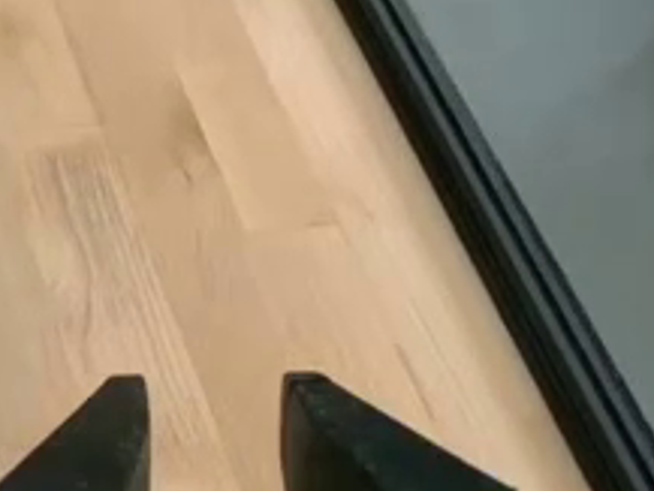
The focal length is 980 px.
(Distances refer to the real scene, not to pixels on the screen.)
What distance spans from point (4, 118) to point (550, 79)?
2.036m

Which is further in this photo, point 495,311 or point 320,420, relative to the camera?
point 495,311

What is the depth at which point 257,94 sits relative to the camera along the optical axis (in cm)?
44.5

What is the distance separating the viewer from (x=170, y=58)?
0.427 metres

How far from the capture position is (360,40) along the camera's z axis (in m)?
0.502

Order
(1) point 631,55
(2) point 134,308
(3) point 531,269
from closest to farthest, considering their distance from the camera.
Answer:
(2) point 134,308 < (3) point 531,269 < (1) point 631,55

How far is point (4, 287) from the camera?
32.7 cm

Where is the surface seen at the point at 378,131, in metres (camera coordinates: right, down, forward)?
(0.021, -0.054, 0.477)

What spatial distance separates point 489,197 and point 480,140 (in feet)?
0.103

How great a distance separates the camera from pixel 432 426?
0.400 m

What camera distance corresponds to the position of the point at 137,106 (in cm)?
40.3

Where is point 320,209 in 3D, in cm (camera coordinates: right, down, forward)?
(-0.5, -1.6, 43.0)

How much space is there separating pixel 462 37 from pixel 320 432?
2.170 meters

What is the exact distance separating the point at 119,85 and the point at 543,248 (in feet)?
0.678

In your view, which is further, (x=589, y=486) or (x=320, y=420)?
(x=589, y=486)

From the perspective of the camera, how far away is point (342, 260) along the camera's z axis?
42.1 centimetres

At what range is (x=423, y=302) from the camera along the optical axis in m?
0.433

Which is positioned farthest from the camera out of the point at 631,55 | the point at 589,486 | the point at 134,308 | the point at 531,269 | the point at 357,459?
the point at 631,55

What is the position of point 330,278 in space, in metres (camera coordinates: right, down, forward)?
(-0.001, 0.014, 0.412)

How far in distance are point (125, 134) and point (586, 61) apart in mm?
2150

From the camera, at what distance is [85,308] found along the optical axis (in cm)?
34.1

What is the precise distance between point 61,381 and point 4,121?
0.109 m

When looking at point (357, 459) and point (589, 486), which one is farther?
point (589, 486)
